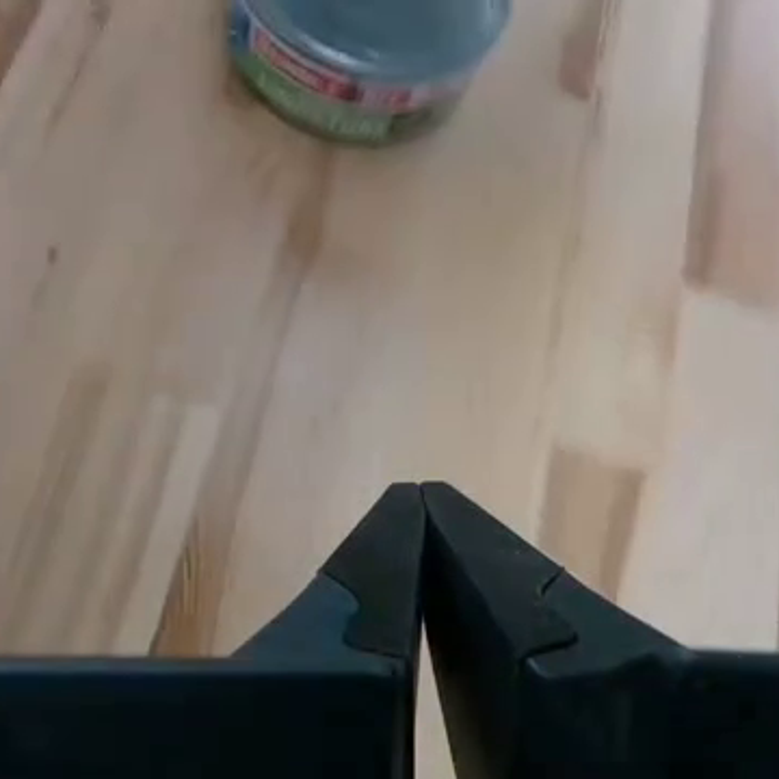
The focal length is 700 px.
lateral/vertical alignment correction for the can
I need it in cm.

0.9 cm to the left, 7.8 cm up

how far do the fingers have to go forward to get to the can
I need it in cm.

11.5 cm

